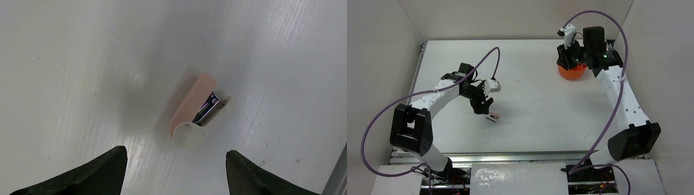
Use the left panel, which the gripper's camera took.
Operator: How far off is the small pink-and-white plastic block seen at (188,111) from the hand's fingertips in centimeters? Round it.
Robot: 6 centimetres.
